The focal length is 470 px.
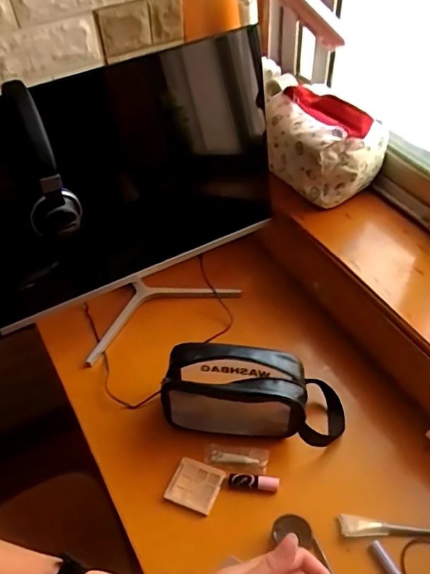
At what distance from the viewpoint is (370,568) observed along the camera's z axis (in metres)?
0.562

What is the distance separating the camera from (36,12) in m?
0.909

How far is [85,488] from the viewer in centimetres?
100.2

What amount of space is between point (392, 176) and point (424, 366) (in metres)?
0.368

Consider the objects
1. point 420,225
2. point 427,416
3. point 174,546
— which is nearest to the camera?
point 174,546

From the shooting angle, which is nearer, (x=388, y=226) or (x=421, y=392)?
(x=421, y=392)

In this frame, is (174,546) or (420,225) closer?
(174,546)

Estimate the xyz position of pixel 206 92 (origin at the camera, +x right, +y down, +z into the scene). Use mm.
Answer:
(-24, -496, 1396)

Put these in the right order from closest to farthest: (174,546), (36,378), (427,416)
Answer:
(174,546) < (427,416) < (36,378)

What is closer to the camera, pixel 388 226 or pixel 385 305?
pixel 385 305

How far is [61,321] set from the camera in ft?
2.784

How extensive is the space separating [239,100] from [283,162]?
50.1 cm

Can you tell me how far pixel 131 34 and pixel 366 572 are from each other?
0.999m

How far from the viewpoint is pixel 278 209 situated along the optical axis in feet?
3.015

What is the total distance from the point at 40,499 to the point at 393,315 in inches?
32.40

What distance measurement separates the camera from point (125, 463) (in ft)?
2.279

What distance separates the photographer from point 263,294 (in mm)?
984

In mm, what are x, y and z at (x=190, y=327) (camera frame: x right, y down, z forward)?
(-49, 88, 952)

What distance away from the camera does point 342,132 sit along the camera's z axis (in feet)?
2.761

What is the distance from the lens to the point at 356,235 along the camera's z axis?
33.78 inches

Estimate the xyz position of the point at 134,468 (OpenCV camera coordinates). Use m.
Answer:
(-0.124, 0.281, 0.688)

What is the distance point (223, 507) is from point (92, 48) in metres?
0.855

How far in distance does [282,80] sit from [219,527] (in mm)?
824
